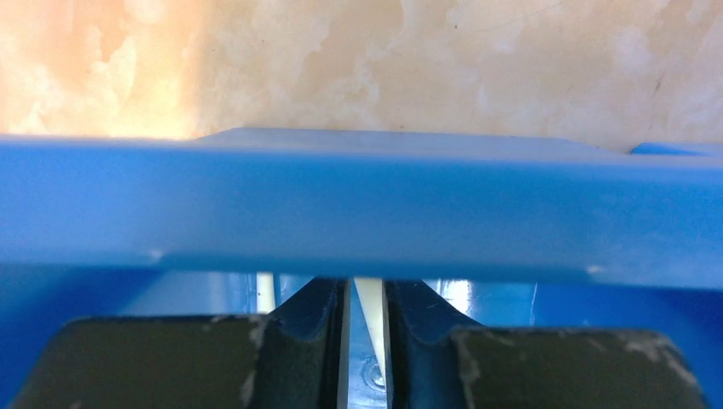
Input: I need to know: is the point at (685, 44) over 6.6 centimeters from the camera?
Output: Yes.
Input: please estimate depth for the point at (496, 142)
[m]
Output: 0.118 meters.
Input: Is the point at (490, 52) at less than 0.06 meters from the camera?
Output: No.
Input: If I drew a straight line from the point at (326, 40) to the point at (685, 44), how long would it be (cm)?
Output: 11.8 centimeters.
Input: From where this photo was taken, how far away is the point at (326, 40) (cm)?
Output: 12.2 centimeters.
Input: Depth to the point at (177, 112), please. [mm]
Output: 131 millimeters.
